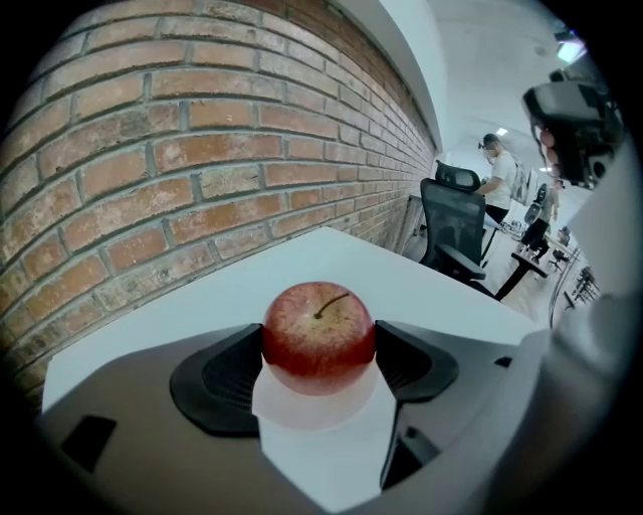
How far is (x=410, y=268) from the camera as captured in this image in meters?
0.290

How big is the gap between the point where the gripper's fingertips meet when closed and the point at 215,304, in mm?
192

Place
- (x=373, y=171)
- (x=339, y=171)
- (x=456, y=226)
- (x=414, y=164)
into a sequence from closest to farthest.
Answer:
(x=339, y=171)
(x=373, y=171)
(x=456, y=226)
(x=414, y=164)

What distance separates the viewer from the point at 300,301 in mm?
78

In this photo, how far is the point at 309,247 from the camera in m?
0.350

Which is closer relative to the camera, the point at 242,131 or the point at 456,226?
the point at 242,131

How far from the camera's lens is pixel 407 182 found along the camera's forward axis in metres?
1.006

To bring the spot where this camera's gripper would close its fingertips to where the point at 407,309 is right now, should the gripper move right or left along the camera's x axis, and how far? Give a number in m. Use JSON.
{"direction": "right", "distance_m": 0.124}

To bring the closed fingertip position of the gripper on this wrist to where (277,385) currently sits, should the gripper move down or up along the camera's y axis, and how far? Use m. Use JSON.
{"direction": "down", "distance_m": 0.081}

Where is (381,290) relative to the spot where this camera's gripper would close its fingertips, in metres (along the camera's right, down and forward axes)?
(0.094, 0.006, 0.130)

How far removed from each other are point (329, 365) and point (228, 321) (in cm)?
17.9

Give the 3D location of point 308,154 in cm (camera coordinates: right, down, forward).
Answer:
(-2.7, -23.7, 31.8)

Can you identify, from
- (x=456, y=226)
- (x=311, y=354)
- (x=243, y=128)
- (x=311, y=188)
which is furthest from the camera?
(x=456, y=226)

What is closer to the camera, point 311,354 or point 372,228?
point 311,354

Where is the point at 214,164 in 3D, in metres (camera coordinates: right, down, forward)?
(-0.170, -0.146, 0.193)

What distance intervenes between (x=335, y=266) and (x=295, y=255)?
87 mm

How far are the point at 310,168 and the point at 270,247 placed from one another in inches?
8.50

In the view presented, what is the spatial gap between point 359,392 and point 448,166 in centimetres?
116.7

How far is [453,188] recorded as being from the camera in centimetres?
69.0

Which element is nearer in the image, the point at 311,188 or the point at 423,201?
the point at 311,188

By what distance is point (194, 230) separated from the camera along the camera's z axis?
0.209 metres

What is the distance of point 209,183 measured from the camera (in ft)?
0.658

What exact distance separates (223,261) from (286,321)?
263 mm

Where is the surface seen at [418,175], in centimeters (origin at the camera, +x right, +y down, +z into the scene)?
(96.4, -78.4, 124.2)

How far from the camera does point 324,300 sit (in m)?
0.079

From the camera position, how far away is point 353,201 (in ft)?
1.747

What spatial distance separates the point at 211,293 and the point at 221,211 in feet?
0.462
